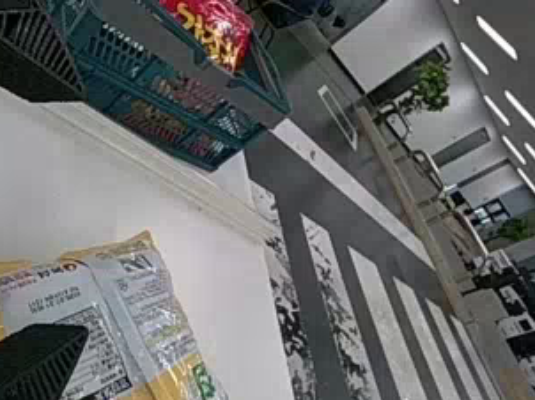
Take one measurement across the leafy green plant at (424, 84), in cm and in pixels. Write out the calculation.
Real size ≈ 98.6 cm
Edge pixels: (424, 62), (424, 108)
Size in pixels = 108 - 62 = 46 px
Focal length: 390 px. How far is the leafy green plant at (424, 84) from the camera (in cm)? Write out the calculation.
Distance = focal length * real size / size in pixels = 390 * 98.6 / 46 = 836.0 cm
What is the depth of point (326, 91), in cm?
653.7
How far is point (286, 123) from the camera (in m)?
3.809
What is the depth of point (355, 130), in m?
6.772
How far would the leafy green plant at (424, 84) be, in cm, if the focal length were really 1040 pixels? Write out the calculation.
Distance = focal length * real size / size in pixels = 1040 * 98.6 / 46 = 2229.2 cm
